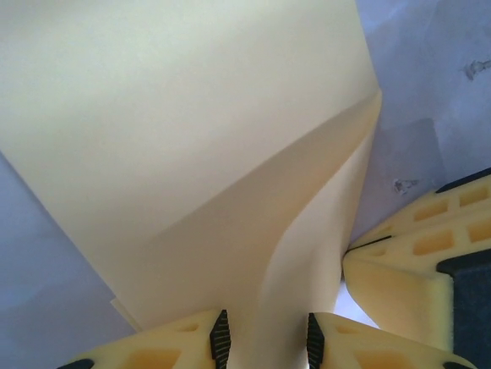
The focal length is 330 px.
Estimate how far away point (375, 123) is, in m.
0.10
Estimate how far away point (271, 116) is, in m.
0.09
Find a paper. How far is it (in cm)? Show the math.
Location: (190, 137)
Edge pixels: (43, 203), (356, 203)
Span in pixels = 356 - 43 = 313 px
Physical span ≈ 8.4 cm
Distance = focal length · physical span / span in pixels = 330 · 8.4 / 313 = 8.9 cm
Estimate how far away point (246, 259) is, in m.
0.09
